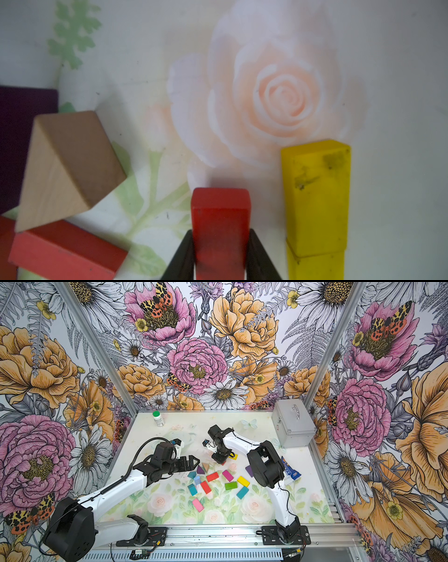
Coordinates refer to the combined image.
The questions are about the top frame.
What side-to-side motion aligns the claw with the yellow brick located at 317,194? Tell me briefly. 5.1 cm to the right, approximately.
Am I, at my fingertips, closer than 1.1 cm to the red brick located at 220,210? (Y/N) N
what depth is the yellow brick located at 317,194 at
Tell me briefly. About 8.3 cm from the camera.
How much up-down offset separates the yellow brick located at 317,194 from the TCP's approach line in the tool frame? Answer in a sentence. You need 3.0 cm up.
